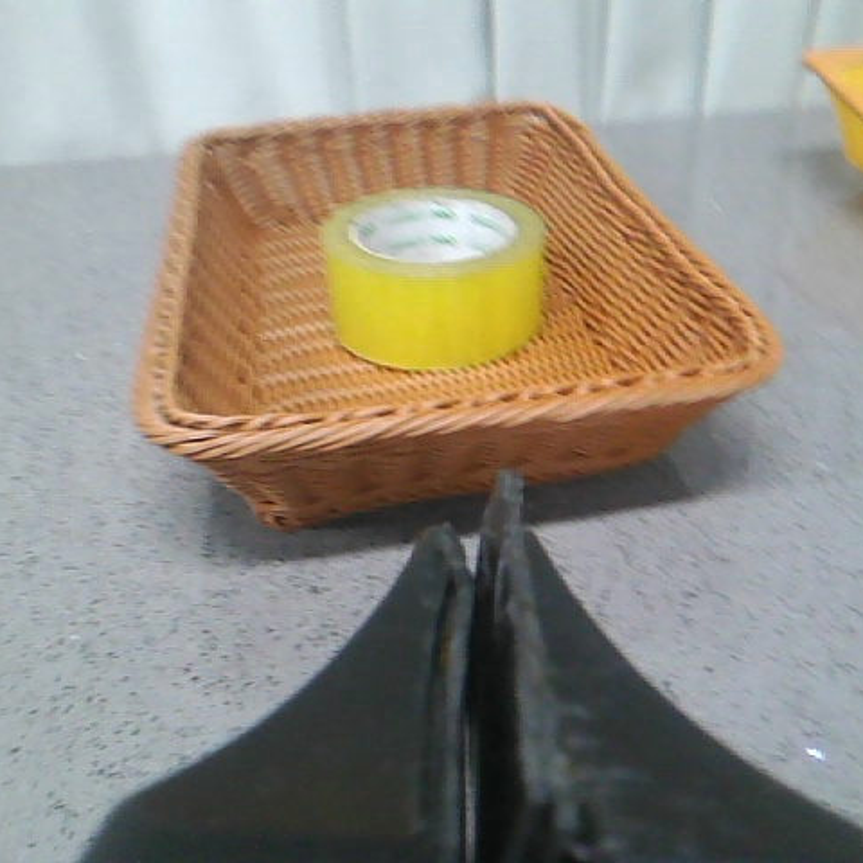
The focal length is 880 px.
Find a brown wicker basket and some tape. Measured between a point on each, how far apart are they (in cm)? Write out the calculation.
Brown wicker basket: pixel (452, 423), depth: about 30.0 cm
Tape: pixel (434, 277), depth: about 39.3 cm
Difference in the image plane: about 6.3 cm
Depth difference = 39.3 - 30.0 = 9.3 cm
Straight-line distance = sqrt(difference in the image plane^2 + depth difference^2) = sqrt(6.3^2 + 9.3^2) = 11.2 cm
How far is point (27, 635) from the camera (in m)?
0.309
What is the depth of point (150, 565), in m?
0.337
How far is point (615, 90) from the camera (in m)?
0.769
